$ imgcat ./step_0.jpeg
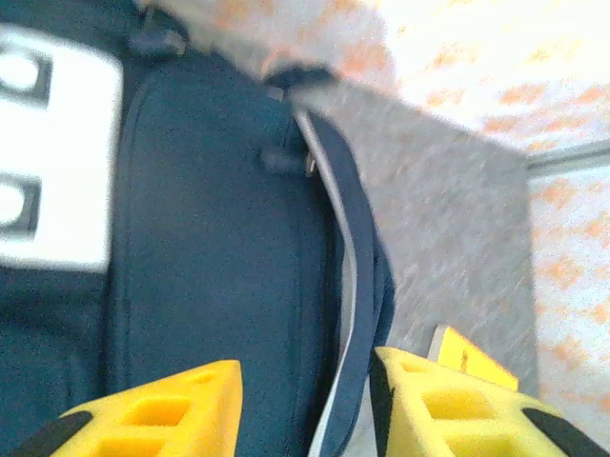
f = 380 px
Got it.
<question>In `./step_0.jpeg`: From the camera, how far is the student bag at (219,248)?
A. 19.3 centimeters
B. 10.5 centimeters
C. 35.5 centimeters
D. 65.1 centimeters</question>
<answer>A</answer>
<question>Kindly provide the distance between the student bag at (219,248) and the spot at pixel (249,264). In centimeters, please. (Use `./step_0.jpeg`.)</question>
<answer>1.9 centimeters</answer>
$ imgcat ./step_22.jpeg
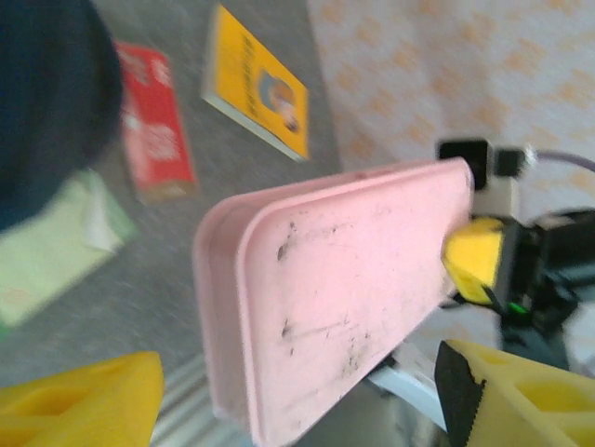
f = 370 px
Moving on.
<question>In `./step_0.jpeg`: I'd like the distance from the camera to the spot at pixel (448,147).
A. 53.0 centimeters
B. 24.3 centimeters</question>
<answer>A</answer>
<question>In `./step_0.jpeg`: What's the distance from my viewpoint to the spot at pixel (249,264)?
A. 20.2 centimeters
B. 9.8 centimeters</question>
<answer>A</answer>
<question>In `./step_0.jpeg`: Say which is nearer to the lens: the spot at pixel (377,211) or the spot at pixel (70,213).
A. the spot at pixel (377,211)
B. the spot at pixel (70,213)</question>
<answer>B</answer>
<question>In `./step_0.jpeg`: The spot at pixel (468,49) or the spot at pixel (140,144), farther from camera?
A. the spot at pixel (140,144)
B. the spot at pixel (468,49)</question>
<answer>B</answer>
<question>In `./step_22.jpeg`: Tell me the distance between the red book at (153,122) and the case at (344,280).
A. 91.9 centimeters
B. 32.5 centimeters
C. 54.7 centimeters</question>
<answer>B</answer>
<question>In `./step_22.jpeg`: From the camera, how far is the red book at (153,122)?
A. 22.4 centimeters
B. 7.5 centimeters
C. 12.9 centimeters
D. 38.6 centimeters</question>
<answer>D</answer>
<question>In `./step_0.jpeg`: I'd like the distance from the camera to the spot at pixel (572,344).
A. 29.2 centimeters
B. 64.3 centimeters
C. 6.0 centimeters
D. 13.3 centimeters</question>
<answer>B</answer>
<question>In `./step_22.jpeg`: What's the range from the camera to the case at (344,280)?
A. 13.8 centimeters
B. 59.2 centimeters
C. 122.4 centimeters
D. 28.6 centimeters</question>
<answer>A</answer>
